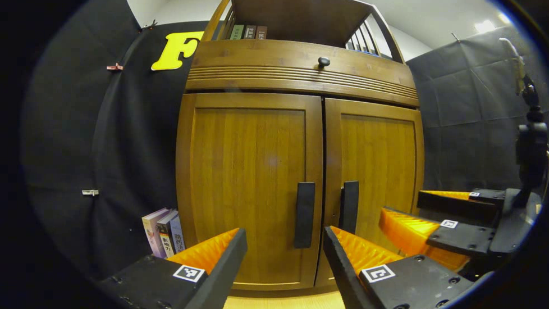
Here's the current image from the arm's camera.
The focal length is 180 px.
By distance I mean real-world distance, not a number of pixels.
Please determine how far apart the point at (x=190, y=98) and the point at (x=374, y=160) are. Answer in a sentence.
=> From the point at (x=190, y=98) to the point at (x=374, y=160) it is 40.1 centimeters.
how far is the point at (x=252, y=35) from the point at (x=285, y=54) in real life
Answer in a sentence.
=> The distance of the point at (x=285, y=54) from the point at (x=252, y=35) is about 38.2 centimeters.
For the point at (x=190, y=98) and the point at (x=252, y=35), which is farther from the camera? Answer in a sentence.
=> Between the point at (x=190, y=98) and the point at (x=252, y=35), the object deeper in the scene is the point at (x=252, y=35).
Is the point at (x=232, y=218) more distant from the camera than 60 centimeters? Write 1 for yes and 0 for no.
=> 0
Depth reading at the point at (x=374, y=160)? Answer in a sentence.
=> In this image, the depth of the point at (x=374, y=160) is roughly 33.7 centimeters.
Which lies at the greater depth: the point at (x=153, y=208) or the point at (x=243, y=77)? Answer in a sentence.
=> Comparing how far the point at (x=153, y=208) and the point at (x=243, y=77) are from the camera, the farther is the point at (x=153, y=208).
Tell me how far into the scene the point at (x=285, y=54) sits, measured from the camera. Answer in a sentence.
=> The point at (x=285, y=54) lies at roughly 33.3 centimeters from the camera.
